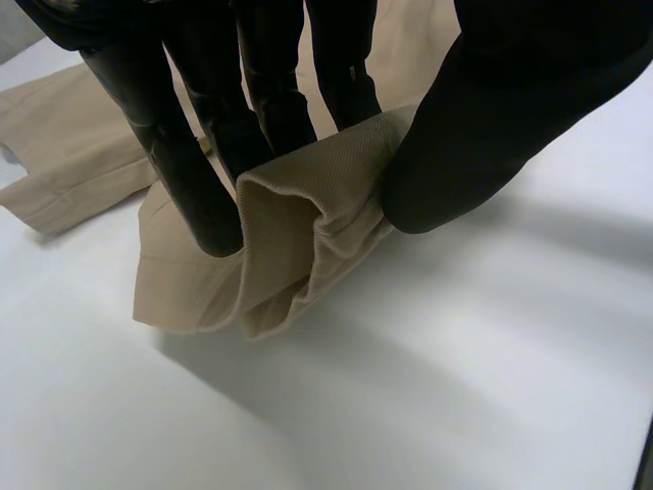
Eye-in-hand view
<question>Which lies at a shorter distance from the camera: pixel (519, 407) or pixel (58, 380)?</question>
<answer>pixel (519, 407)</answer>
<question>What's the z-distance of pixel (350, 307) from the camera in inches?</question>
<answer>9.8 inches</answer>
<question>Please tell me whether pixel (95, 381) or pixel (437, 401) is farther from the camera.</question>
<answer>pixel (95, 381)</answer>
